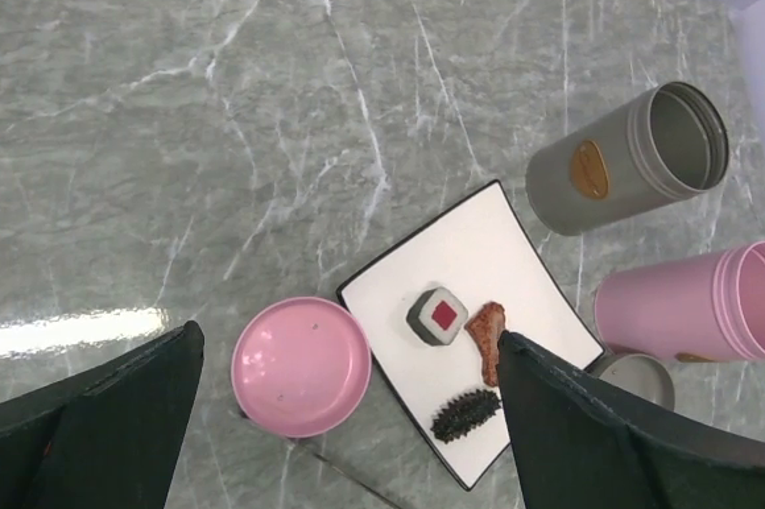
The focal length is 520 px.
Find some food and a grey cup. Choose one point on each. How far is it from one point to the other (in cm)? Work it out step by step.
Food: pixel (486, 327), depth ≈ 49.7 cm
Grey cup: pixel (653, 153), depth ≈ 42.5 cm
Offset in the image plane ≈ 19.5 cm
Depth offset = 49.7 - 42.5 = 7.2 cm
Straight-line distance = √(offset in the image plane² + depth offset²) = √(19.5² + 7.2²) = 20.8 cm
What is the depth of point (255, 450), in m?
0.41
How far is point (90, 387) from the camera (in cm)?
9.6
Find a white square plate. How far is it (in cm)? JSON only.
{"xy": [474, 252], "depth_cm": 51.0}
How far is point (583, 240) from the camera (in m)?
0.59
